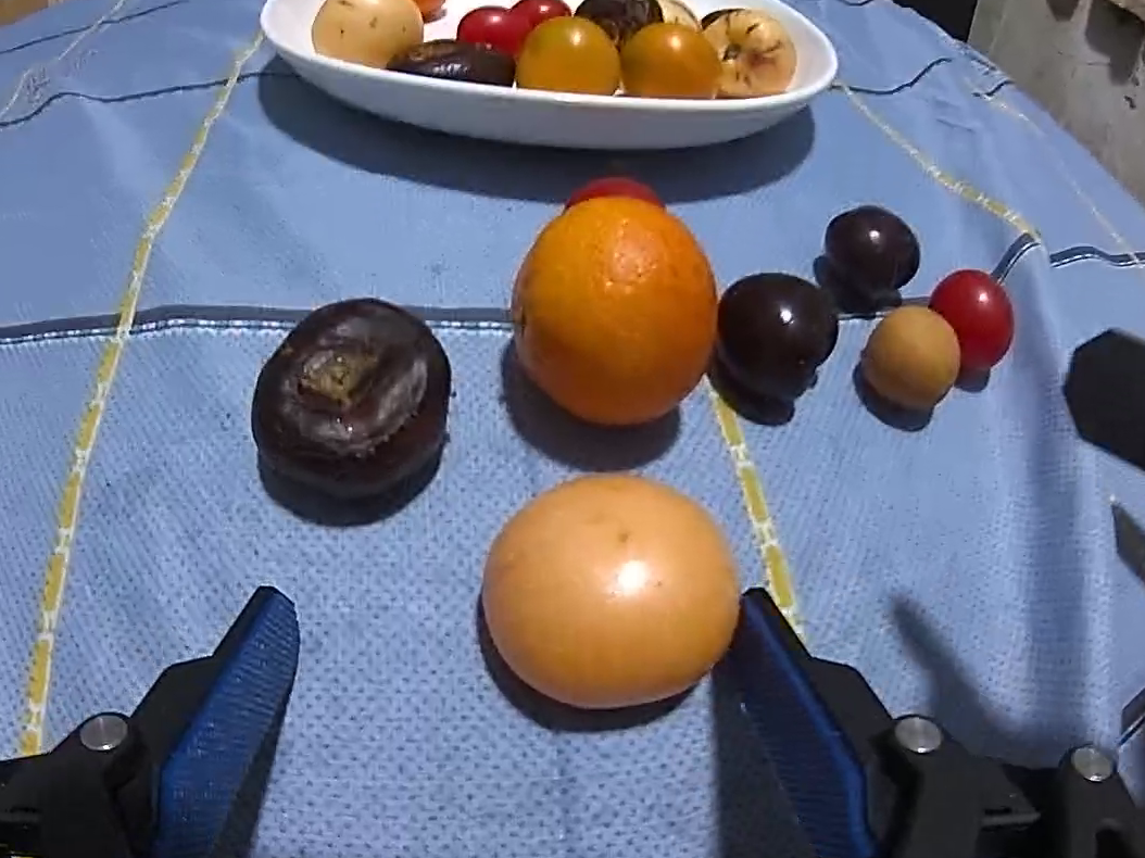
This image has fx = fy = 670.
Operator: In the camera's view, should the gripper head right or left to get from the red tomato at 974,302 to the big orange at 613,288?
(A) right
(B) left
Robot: (B) left
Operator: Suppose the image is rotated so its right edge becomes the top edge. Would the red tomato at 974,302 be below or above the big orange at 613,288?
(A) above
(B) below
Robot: (A) above
